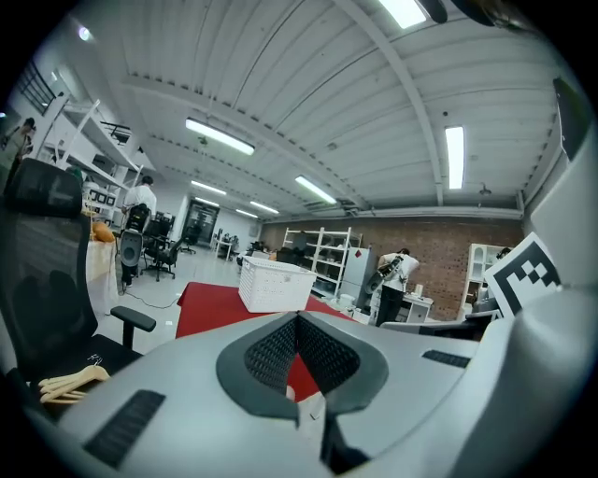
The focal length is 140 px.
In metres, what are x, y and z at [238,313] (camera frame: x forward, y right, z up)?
(0.531, -0.251, -0.302)

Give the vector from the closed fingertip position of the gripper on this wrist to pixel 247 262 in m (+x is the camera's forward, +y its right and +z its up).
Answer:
(0.546, -0.257, -0.050)

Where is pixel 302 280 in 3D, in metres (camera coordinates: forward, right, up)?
(0.686, 0.018, -0.194)

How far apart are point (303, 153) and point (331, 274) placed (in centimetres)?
338.9

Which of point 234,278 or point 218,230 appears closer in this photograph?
point 234,278

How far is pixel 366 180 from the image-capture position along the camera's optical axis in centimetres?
279.0

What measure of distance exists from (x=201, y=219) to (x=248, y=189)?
2.351m

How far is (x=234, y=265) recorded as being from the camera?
5126 millimetres

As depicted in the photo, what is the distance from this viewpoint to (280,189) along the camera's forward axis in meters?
4.363

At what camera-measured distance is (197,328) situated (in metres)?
0.346

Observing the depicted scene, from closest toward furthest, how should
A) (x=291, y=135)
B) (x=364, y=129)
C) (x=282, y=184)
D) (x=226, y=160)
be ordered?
(x=364, y=129) < (x=291, y=135) < (x=226, y=160) < (x=282, y=184)

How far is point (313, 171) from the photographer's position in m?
2.645

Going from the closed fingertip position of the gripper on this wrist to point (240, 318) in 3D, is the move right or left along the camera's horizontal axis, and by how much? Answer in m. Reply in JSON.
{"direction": "left", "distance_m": 0.235}

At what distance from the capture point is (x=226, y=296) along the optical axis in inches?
25.94

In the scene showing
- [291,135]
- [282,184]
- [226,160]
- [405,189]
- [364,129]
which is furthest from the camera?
[282,184]

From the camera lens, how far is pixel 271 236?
20.138 feet

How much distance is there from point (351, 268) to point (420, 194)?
238.8 cm

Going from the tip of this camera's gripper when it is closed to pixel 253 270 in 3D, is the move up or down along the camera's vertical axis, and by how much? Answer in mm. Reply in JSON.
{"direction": "down", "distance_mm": 67}

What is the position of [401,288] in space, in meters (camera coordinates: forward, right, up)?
(2.121, 1.825, -0.846)

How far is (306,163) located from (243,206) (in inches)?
161.03

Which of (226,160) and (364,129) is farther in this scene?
(226,160)

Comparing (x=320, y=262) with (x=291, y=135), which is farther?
(x=320, y=262)

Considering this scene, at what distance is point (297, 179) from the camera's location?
2.806 m

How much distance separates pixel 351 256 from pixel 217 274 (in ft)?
11.520

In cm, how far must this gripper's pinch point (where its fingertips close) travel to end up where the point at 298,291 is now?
60.2

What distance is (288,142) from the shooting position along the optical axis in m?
2.188

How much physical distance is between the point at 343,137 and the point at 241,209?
4.957 meters
